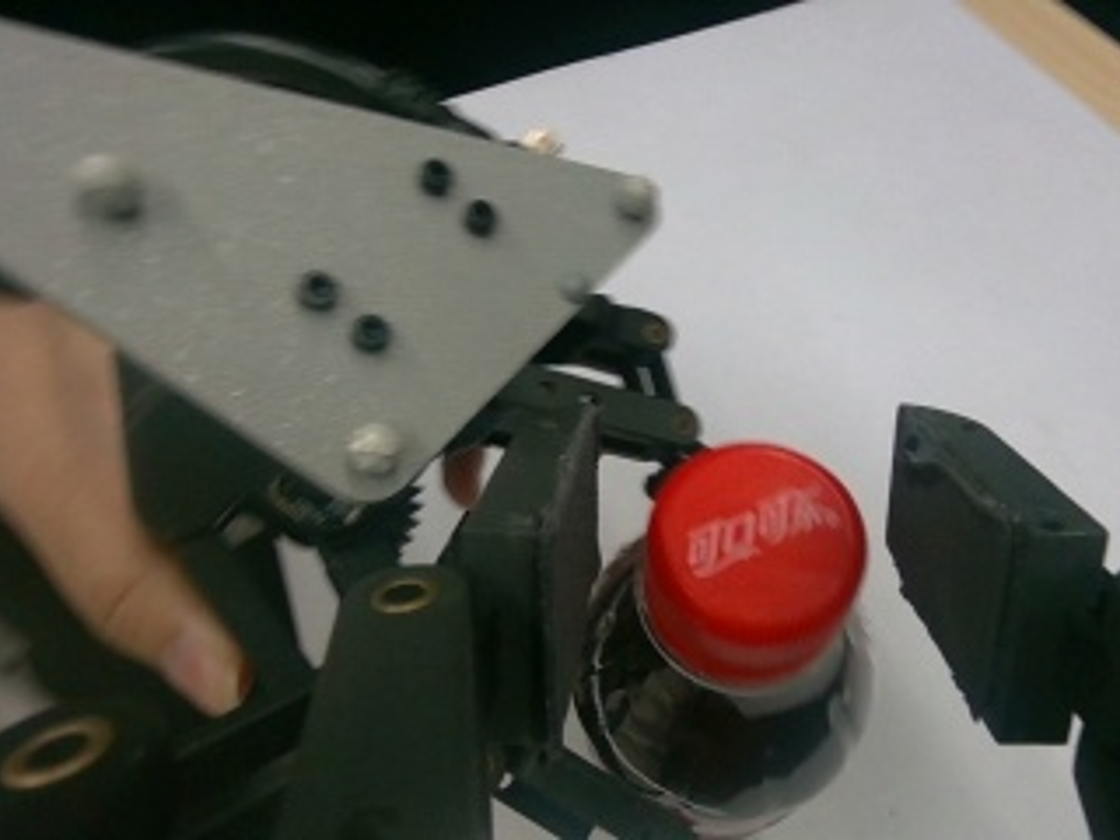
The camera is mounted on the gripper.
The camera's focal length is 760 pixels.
Input: If you swept your eyes down from the top edge of the picture, which of the red cap at pixel column 754, row 572 or the bottle at pixel column 736, row 726 would you come to first?
Output: The red cap.
Input: Assuming identical actual sizes, which would cover fewer pixels: the red cap at pixel column 754, row 572 or the bottle at pixel column 736, row 726?
Output: The bottle.
Input: To push the bottle at pixel column 736, row 726 off the nearer of the photo's left and right edges, which side of it do I poke, right or left?
Output: Left.
Input: Pushing it away from the image centre, which direction does the red cap at pixel column 754, row 572 go: left or right?
Output: Right.
Input: In a y-up frame laid over the photo, is the y component of the offset vector from the red cap at pixel column 754, row 572 toward the bottle at pixel column 736, row 726 positive or negative?
Output: Negative.
